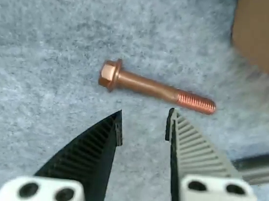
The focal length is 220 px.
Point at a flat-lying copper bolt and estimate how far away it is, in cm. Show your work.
Location: (155, 87)
Edge pixels: (100, 71), (196, 94)
Size in the image = sqrt((196 - 100)^2 + (94 - 71)^2) = 99 px
True size ≈ 6.0 cm
Distance = focal length * true size / size in the image = 220 * 6.0 / 99 = 13.3 cm
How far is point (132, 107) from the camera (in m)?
0.145
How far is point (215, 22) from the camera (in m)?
0.122
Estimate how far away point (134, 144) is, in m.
0.156
